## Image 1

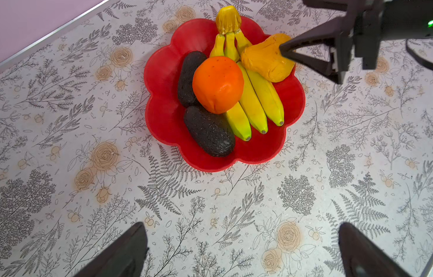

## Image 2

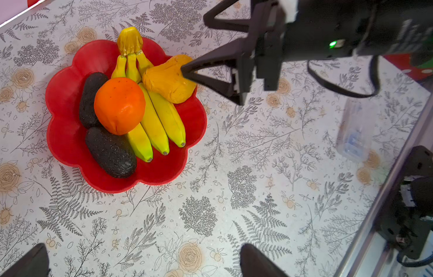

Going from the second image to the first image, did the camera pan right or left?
Left

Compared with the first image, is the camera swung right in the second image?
Yes

